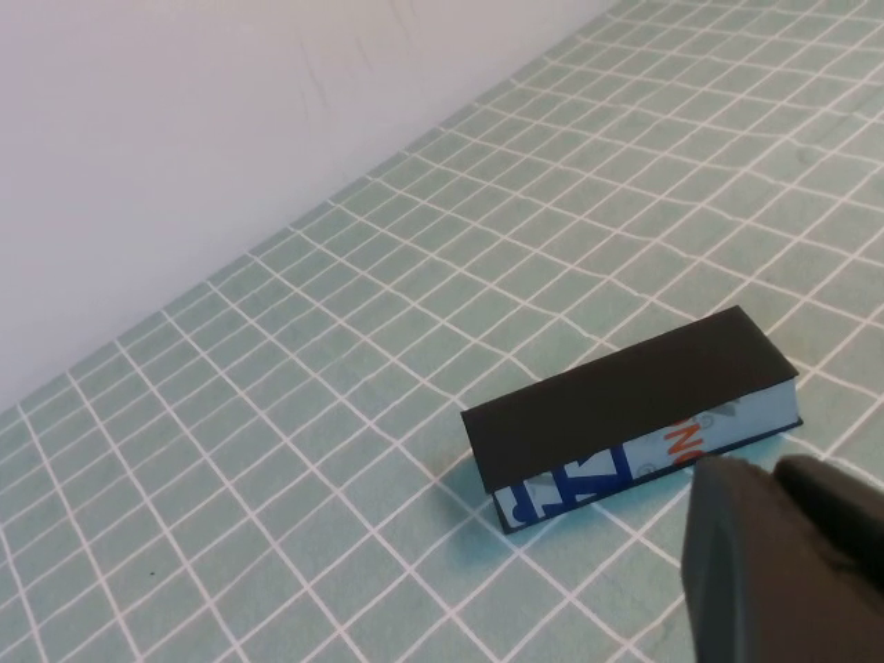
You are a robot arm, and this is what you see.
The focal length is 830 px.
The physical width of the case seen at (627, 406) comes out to 74 mm.
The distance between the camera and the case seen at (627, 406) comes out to 447 mm.
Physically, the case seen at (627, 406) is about 169 mm in length.
